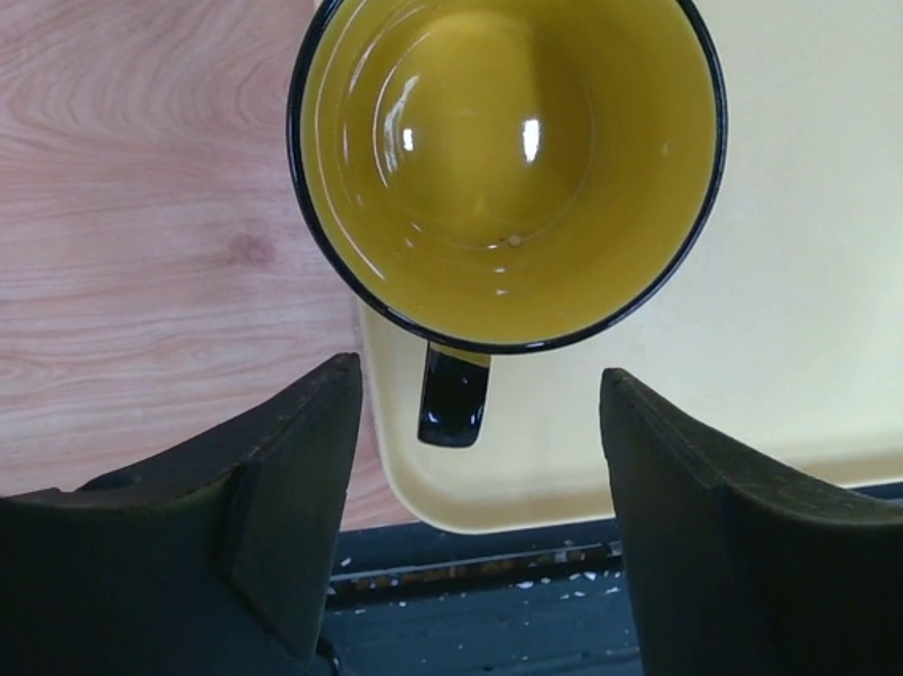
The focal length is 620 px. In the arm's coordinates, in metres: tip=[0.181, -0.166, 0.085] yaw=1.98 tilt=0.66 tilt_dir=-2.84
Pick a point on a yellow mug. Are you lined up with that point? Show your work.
Yellow mug: pixel (508, 92)
Where the gripper would land, going straight down: (477, 377)
Error right in the picture ≈ 0.012 m
Error up in the picture ≈ 0.072 m
Picture right, in the arm's axes = (cos(yaw), sin(yaw)) = (cos(1.98), sin(1.98)) = (-0.398, 0.917)
Picture up, in the arm's axes = (-sin(yaw), cos(yaw)) = (-0.917, -0.398)
Move = error right · picture right + error up · picture up = 0.012 · (-0.398, 0.917) + 0.072 · (-0.917, -0.398) = (-0.071, -0.018) m
New position = tip + move = (0.181, -0.166) + (-0.071, -0.018) = (0.110, -0.184) m
Distance to move = √((-0.071)² + (-0.018)²) = 0.073 m
Lined up (within 0.02 m)? 0.073 ≥ 0.02, so no
